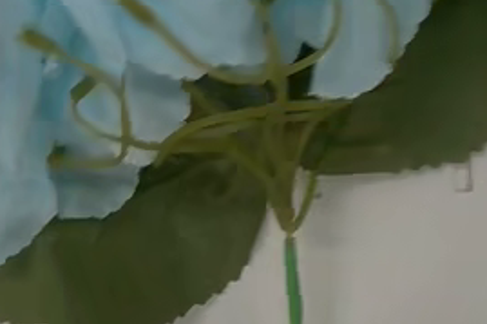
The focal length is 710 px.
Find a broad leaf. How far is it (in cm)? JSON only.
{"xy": [183, 234], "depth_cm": 22.7}
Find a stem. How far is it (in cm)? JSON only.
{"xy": [292, 274], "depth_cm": 23.1}
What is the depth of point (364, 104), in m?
0.207
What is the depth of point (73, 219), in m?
0.212
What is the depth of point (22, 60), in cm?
16.3
